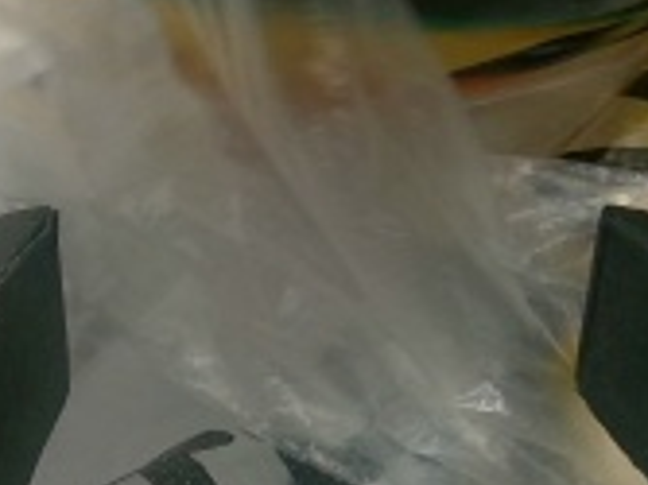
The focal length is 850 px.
Give me the direct distance from the point at [188, 308] to the point at [545, 281]. In cm, please. -> About 5 centimeters apart.
Camera-to-point at [626, 223] range? In cm, please. -> Roughly 10 centimeters.
Tell me how far it is between the point at [525, 436] and the point at [397, 114]. In cm, please. -> approx 5 centimeters
Now find how far the point at [149, 401] is from the point at [626, 223]. In cm, please. -> About 7 centimeters apart.
So how far away from us is the point at [188, 308] in this picture? In cm, please. -> 12 centimeters, roughly.
